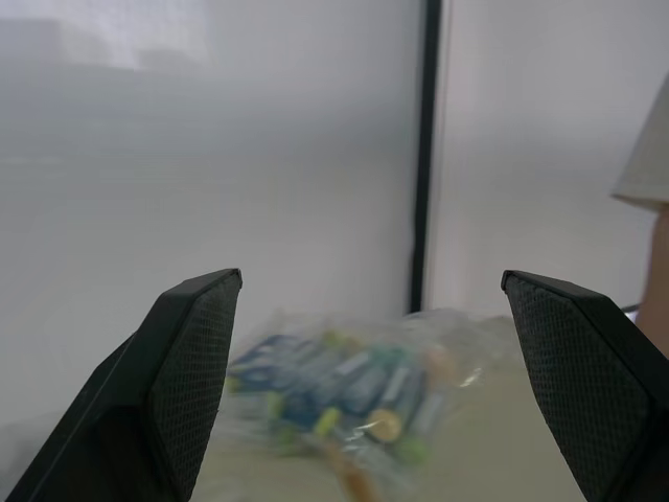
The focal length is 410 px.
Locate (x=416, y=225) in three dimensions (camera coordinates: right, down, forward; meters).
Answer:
(0.194, -0.064, 0.980)

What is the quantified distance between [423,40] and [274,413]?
2.598ft

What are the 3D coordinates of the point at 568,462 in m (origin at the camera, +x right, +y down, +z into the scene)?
(0.043, 0.039, 0.076)

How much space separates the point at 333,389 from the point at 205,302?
402 millimetres

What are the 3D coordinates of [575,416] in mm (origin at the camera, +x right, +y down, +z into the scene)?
(43, 30, 74)

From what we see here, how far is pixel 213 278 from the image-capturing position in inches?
3.54

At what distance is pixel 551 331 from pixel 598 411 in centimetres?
1.8

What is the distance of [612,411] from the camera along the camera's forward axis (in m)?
0.065

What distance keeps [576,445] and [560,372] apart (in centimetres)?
1.3

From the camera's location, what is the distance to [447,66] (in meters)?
0.831

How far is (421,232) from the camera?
97.6 centimetres

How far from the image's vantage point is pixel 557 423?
8.0 cm

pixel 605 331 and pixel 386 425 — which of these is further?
pixel 386 425

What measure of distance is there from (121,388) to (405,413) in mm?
463

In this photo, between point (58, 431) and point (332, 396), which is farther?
point (332, 396)

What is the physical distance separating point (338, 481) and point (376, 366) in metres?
0.138

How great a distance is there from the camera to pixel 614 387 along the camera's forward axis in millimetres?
65

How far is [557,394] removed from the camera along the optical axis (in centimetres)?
7.9

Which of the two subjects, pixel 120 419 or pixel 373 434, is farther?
pixel 373 434

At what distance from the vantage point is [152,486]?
0.063m

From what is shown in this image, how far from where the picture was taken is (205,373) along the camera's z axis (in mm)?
78
